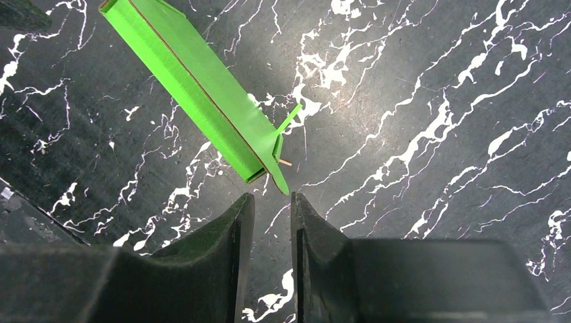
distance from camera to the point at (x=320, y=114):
251 mm
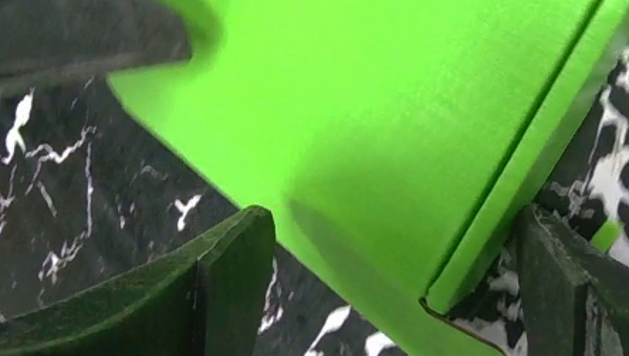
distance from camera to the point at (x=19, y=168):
287 mm
